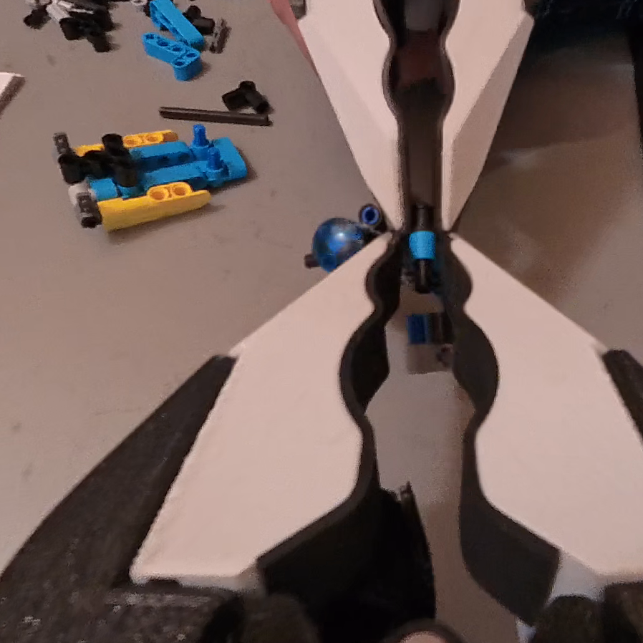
Which one is deeper in the image, the surface at column 258, row 97 or the surface at column 467, row 187?
surface at column 258, row 97
Say the depth of the surface at column 240, row 66. In inches, please. Leave out the unit.
11.4
distance the surface at column 467, row 187 and the surface at column 258, row 97
In inches, please. Leave out the unit.
6.0
Quick one: depth of the surface at column 467, row 177? In inches, please. Leave out the unit.
5.8
The surface at column 81, row 455 is less than 5.2 inches from camera, true? Write 1 for yes and 0 for no.
0
Camera-wise, the surface at column 271, row 593 or the surface at column 583, row 190, which is closer?
surface at column 271, row 593
